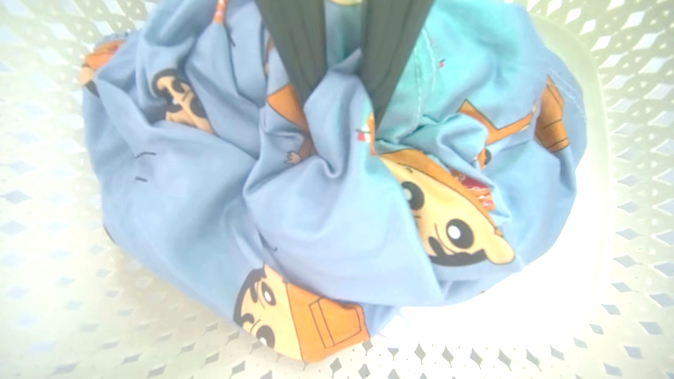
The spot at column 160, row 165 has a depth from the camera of 8.8 centimetres.
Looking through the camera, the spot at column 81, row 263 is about 10.4 centimetres away.
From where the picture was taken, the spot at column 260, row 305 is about 8.7 centimetres away.
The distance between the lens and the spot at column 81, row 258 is 10.5 centimetres.
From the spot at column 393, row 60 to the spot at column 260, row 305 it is 8.3 centimetres.
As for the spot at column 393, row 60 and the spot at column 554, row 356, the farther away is the spot at column 554, row 356.
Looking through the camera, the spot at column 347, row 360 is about 10.3 centimetres away.
